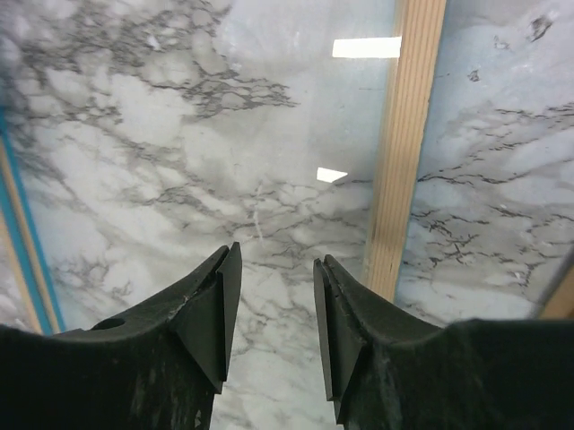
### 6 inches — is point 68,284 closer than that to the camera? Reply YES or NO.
NO

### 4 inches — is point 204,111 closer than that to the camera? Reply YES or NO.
NO

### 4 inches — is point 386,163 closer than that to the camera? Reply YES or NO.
NO

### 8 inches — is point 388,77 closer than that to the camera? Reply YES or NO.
YES

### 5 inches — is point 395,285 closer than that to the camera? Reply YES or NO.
NO

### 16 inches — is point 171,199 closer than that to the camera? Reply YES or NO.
YES

